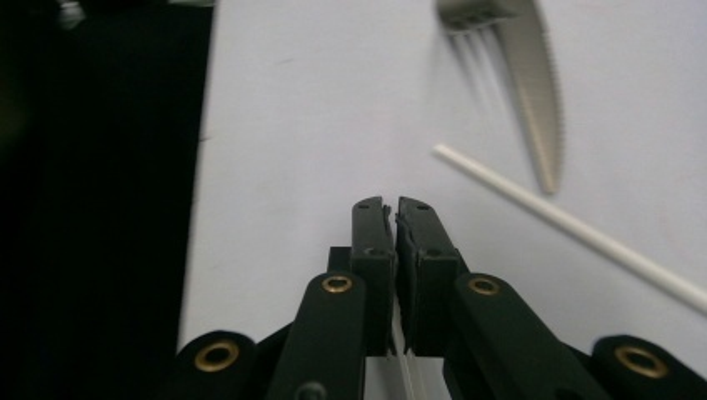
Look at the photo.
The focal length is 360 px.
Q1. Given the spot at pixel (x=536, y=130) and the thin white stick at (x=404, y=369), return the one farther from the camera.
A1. spot at pixel (x=536, y=130)

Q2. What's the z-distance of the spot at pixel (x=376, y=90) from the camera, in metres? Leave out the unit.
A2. 0.138

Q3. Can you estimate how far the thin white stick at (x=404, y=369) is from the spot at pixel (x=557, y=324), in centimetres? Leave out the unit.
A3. 4.8

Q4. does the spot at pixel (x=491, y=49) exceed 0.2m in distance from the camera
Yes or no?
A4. no

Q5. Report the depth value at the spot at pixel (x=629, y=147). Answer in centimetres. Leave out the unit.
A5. 12.6

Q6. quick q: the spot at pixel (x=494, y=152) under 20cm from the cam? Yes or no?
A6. yes

